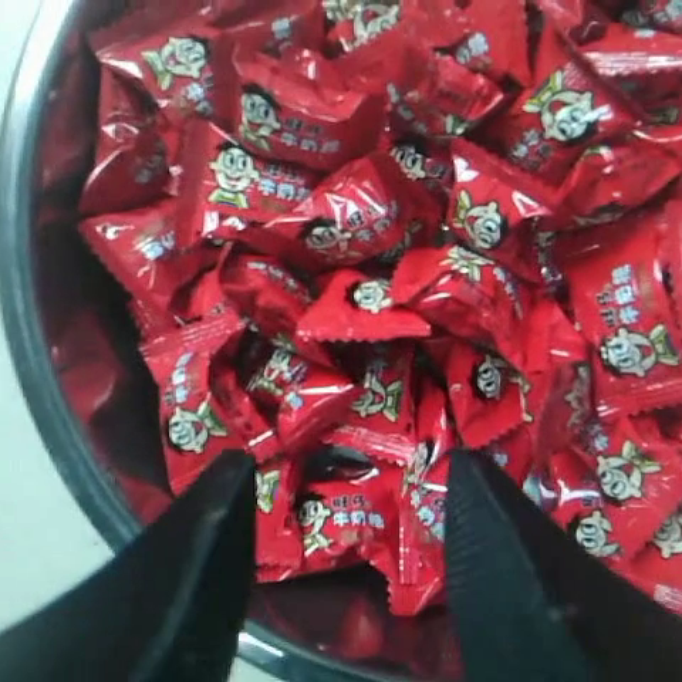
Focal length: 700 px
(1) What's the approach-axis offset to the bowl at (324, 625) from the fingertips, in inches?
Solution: 1.1 in or so.
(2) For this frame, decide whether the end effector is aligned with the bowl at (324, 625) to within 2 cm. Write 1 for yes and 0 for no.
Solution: 0
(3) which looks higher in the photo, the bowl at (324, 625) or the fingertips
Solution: The fingertips are higher in the photo.
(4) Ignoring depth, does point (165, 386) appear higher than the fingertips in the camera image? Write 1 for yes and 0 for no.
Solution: 1.
